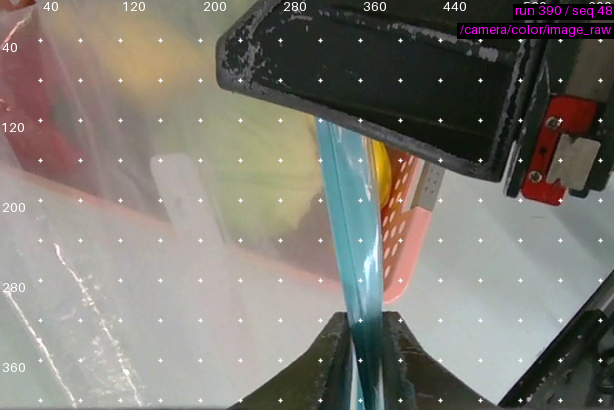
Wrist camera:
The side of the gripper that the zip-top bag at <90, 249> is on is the left.
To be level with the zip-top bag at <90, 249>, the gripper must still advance 13.5 cm.
